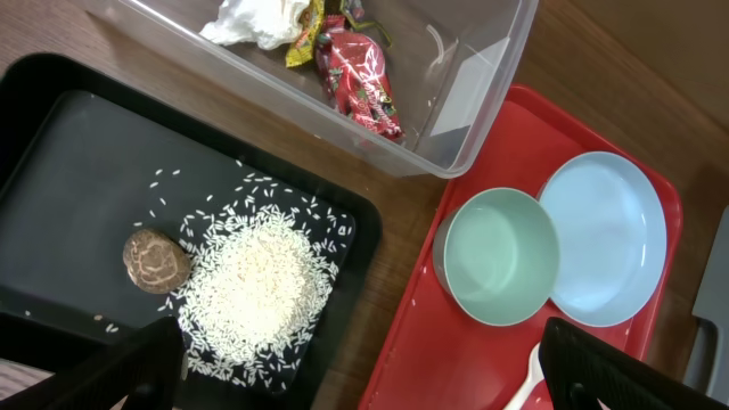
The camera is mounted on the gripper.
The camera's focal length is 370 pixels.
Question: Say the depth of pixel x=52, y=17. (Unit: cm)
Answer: 26.9 cm

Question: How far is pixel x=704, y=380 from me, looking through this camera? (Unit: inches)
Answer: 16.7 in

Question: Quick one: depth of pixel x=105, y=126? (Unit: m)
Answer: 0.275 m

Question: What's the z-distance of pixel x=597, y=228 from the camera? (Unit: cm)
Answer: 40.9 cm

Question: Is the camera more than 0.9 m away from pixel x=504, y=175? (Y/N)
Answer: N

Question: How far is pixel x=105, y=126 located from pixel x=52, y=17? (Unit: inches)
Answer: 3.4 in

